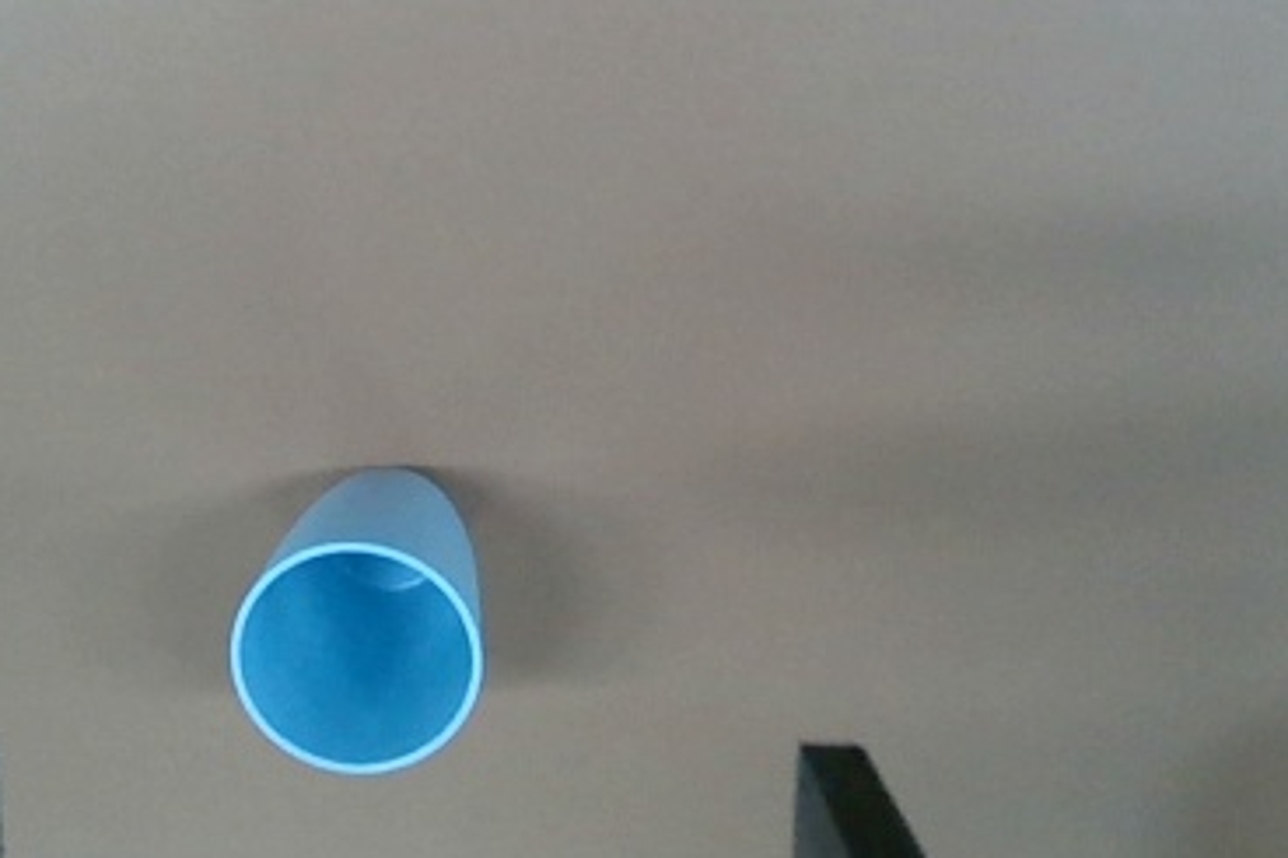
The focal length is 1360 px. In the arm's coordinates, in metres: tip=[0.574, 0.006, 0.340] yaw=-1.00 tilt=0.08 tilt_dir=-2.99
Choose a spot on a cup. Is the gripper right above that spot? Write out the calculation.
Cup: at (362, 618)
Where the gripper would land: (491, 267)
Offset right in the image ≈ -0.049 m
Offset up in the image ≈ -0.128 m
Image right, in the arm's axes = (cos(yaw), sin(yaw)) = (cos(-1.00), sin(-1.00)) = (0.540, -0.841)
Image up, in the arm's axes = (-sin(yaw), cos(yaw)) = (0.841, 0.540)
Move = offset right × image right + offset up × image up = -0.049 × (0.540, -0.841) + (-0.128) × (0.841, 0.540) = (-0.134, -0.028) m
Target = tip + move = (0.574, 0.006) + (-0.134, -0.028) = (0.440, -0.022) m
Distance to move = √((-0.134)² + (-0.028)²) = 0.137 m
Lined up (within 0.02 m)? 0.137 ≥ 0.02, so no
